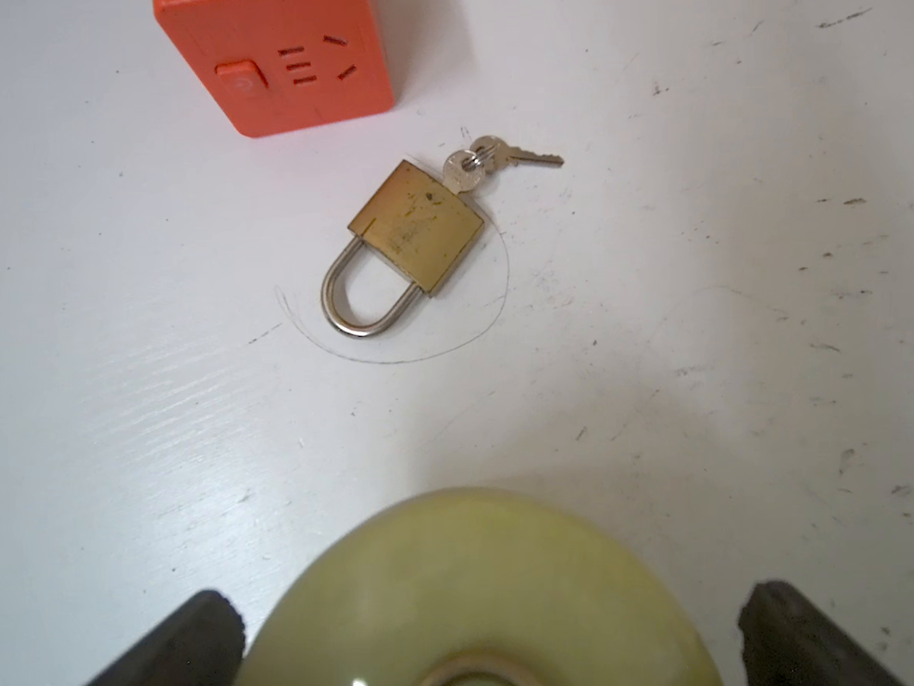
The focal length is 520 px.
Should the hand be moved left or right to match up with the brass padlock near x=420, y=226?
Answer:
Left
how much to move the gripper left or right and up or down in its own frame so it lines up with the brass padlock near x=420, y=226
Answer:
0.022 metres left, then 0.038 metres up
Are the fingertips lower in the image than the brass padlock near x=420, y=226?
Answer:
Yes
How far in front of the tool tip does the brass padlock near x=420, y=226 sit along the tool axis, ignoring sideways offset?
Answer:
Approximately 0.106 metres
